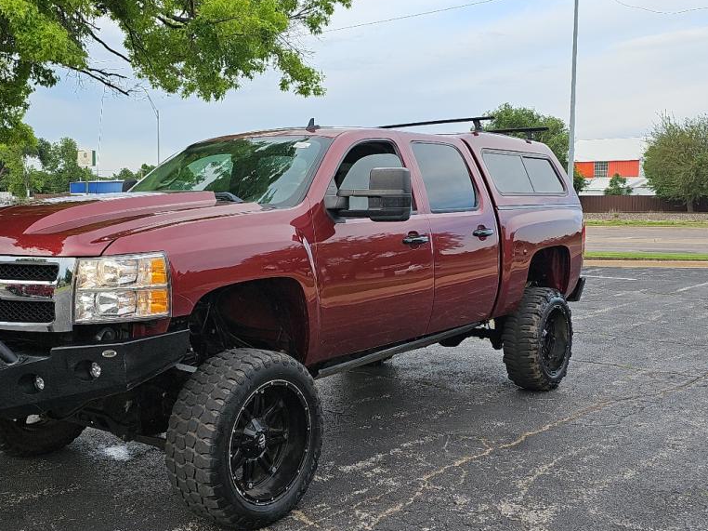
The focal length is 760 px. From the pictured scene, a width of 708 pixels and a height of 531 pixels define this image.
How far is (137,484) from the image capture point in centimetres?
414

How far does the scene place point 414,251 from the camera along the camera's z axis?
4783 millimetres

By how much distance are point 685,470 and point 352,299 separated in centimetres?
216

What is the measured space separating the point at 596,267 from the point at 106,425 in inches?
643

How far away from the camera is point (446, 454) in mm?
4696

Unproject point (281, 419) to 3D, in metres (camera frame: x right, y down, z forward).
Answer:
(-0.37, 0.79, 3.88)

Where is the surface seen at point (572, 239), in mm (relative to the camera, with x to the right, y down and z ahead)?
(1908, -228, 6752)

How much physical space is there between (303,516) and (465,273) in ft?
7.18

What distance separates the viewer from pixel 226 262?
11.7ft

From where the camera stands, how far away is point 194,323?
12.7 ft

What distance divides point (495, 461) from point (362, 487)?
901 millimetres

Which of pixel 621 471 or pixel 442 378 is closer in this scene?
pixel 621 471

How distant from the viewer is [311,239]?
4.07m

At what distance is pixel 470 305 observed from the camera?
215 inches

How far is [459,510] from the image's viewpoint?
151 inches

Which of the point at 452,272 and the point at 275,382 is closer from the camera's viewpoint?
the point at 275,382

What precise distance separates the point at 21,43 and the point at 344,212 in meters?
5.83

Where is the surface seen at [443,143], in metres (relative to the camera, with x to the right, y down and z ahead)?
(0.65, -0.88, 5.55)

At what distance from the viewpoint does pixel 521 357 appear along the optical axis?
6019 millimetres

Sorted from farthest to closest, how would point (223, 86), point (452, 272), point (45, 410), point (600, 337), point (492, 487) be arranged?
point (223, 86) → point (600, 337) → point (452, 272) → point (492, 487) → point (45, 410)

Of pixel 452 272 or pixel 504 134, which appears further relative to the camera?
pixel 504 134

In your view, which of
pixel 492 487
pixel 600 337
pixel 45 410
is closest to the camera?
pixel 45 410

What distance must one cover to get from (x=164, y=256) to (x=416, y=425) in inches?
104
